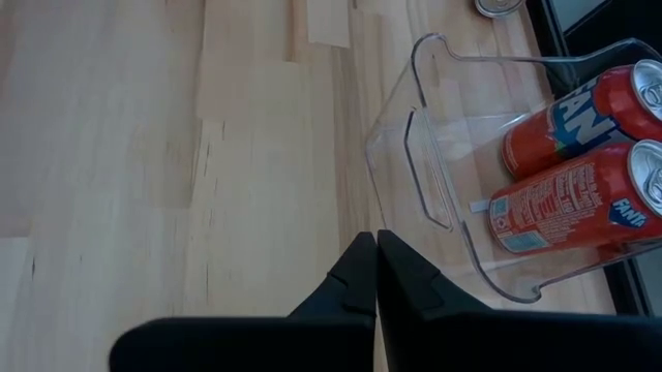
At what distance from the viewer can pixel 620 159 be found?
0.205m

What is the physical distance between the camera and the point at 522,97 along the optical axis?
0.380 meters

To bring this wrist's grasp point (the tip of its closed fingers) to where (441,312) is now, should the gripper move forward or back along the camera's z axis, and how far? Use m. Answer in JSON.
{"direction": "back", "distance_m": 0.051}

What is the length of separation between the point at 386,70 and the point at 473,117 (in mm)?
104

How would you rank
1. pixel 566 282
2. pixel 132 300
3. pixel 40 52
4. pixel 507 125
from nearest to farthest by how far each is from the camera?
pixel 132 300
pixel 40 52
pixel 566 282
pixel 507 125

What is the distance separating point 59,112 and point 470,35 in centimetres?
40.3

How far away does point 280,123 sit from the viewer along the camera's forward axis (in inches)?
11.29

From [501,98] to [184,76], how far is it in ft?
1.057

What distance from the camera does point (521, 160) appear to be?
0.308 m

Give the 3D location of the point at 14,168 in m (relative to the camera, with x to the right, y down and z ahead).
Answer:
(-0.213, -0.013, 0.222)

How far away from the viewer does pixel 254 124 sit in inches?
11.01

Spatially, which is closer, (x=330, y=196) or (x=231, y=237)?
(x=231, y=237)

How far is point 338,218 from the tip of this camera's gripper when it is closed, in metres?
0.167

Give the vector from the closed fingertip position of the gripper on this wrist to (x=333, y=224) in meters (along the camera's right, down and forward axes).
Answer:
(-0.011, 0.011, 0.164)

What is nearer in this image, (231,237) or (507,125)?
(231,237)

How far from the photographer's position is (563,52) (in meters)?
0.398

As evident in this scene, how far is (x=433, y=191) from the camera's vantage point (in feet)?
1.016

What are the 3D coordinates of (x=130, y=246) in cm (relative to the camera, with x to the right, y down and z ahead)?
(-13.9, 4.0, 22.8)

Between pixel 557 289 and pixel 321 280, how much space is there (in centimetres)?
22.9

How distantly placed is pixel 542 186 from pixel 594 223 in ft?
0.133

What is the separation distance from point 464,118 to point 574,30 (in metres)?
1.601

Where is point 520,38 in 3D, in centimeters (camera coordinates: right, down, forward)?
(22.9, -18.4, 41.0)

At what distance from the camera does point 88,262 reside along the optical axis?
0.715 ft

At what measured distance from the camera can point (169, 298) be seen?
0.225 meters

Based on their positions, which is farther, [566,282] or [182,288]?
[566,282]

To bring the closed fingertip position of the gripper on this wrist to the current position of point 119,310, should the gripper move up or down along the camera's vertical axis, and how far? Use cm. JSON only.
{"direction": "down", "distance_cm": 6.1}

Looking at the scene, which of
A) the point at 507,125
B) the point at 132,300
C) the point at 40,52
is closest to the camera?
the point at 132,300
